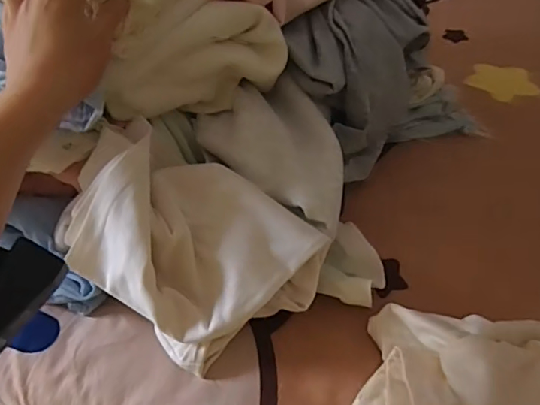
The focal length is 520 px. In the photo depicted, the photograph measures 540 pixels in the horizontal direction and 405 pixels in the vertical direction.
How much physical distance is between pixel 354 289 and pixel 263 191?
11.5 centimetres

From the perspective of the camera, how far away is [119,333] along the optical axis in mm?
455

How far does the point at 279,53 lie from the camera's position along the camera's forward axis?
0.49m

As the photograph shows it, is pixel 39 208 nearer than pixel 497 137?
Yes

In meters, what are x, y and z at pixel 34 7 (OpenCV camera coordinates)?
(-0.163, -0.135, 0.340)

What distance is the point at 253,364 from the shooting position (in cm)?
43.9

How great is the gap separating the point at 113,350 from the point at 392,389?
0.752ft

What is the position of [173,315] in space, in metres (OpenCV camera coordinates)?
(-0.080, 0.092, 0.428)

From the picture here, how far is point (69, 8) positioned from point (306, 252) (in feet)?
0.84

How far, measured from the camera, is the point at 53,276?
0.30 meters

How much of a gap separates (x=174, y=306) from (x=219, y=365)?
0.205 ft

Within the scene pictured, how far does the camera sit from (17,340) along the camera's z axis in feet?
1.45

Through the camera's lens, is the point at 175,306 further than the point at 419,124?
No

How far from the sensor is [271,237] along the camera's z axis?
0.43 meters

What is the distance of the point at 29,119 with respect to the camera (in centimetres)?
31.4

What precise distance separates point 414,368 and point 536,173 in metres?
0.37

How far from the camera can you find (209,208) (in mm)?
439

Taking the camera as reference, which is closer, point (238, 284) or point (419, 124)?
point (238, 284)

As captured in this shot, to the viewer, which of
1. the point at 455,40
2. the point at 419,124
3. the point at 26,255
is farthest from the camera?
the point at 455,40

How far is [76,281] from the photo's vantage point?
455mm

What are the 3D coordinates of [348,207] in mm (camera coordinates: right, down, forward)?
(87, 4, 591)

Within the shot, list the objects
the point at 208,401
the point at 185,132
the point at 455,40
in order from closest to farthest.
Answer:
the point at 208,401 < the point at 185,132 < the point at 455,40

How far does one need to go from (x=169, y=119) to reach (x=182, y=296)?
18.4 centimetres
